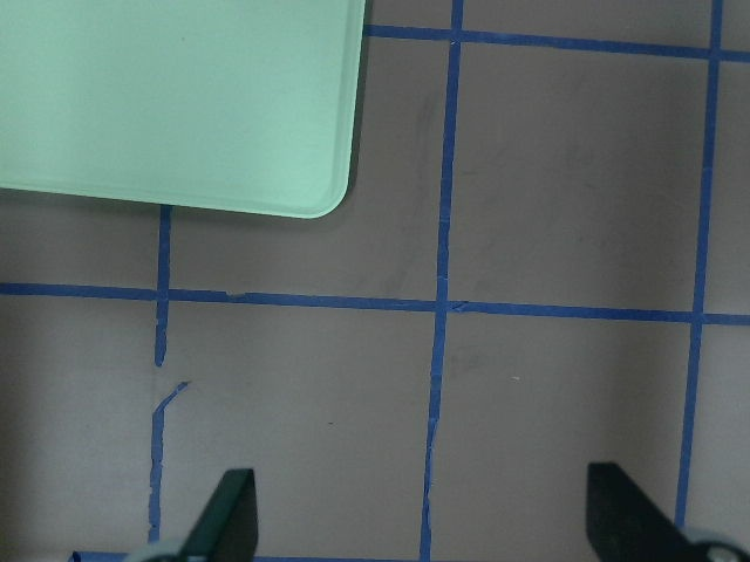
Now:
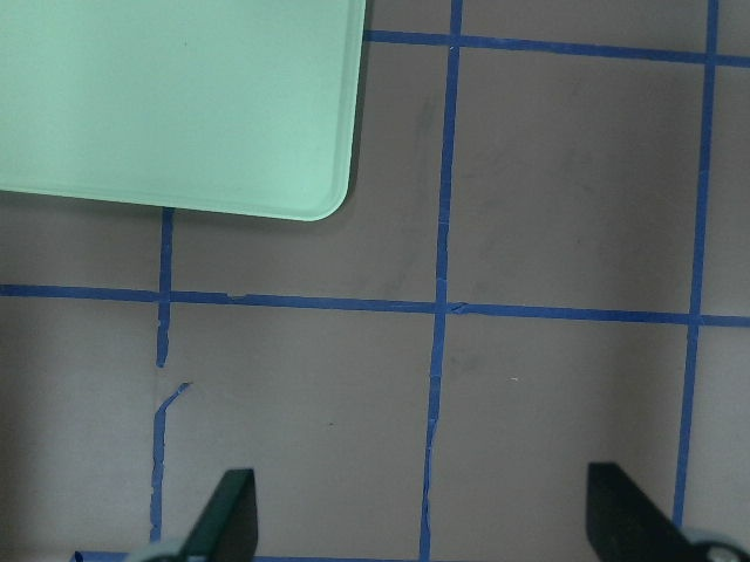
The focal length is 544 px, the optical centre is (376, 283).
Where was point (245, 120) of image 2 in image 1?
[244, 116]
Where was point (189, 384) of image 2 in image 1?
[187, 383]
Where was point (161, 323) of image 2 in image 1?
[159, 322]
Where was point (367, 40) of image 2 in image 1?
[367, 34]
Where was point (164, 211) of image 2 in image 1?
[162, 208]
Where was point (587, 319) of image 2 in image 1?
[589, 317]
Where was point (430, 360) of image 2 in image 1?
[431, 358]
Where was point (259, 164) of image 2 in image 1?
[258, 161]
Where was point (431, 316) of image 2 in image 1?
[432, 315]
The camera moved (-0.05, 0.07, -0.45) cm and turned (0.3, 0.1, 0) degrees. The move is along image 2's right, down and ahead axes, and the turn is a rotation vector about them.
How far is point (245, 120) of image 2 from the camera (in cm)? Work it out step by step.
Match in image 1: (244, 116)
Lens distortion: small
Without the rotation = (244, 116) rotated by (-0.3, -0.1, 0) degrees = (243, 119)
Parallax in x = 243 − 245 = -2 px, too small to triangulate
Estimated depth ≈ 47.4 cm
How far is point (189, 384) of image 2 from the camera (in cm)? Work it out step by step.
Match in image 1: (187, 383)
Lens distortion: small
Without the rotation = (187, 383) rotated by (-0.3, -0.1, 0) degrees = (186, 386)
Parallax in x = 186 − 189 = -3 px, too small to triangulate
Estimated depth ≈ 47.8 cm
